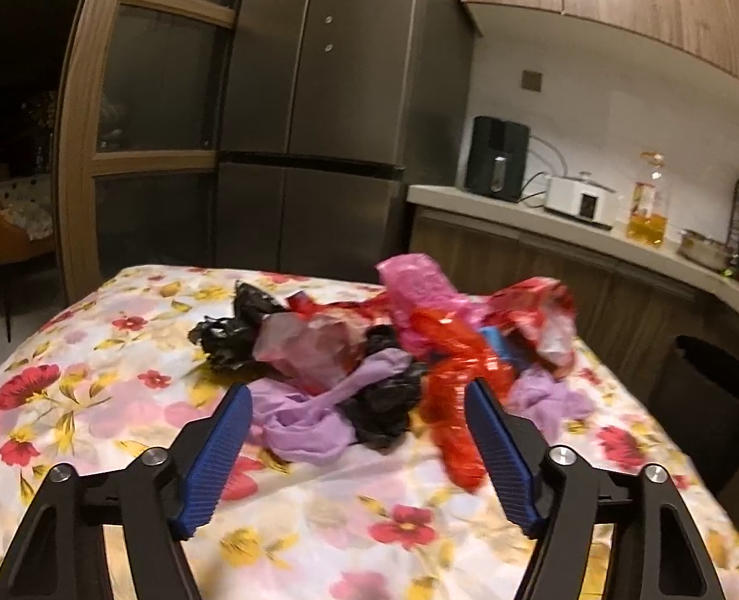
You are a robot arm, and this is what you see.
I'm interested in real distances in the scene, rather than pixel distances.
The direct distance between the spot at (318, 320) and the spot at (154, 460) works out to 191 millimetres.
The camera is separated from the spot at (154, 460) by 64 millimetres.
In this photo, of the spot at (150, 138) and the spot at (171, 200), the more distant one is the spot at (171, 200).
Straight-line distance, the spot at (89, 198) to the spot at (541, 151): 1651 millimetres.
The spot at (221, 43) has a depth from the camera of 1031 millimetres.
A string stretched from the spot at (150, 138) to the spot at (171, 200) would measure 254 millimetres.
